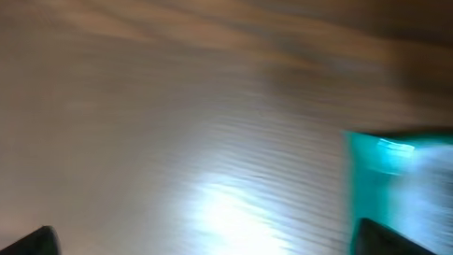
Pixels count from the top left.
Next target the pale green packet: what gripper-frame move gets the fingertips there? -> To get to the pale green packet: 92 mm right, 0 mm up and 62 mm forward.
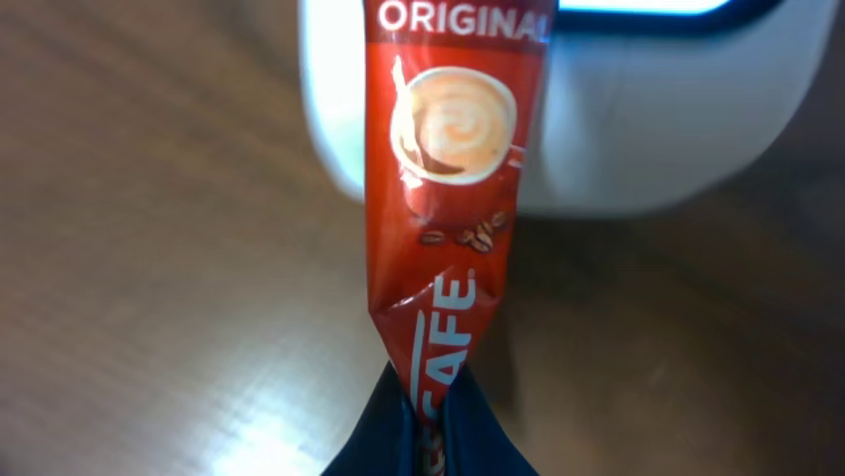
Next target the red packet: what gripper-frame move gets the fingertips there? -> To get to the red packet: 5 mm right, 70 mm up and 11 mm back.
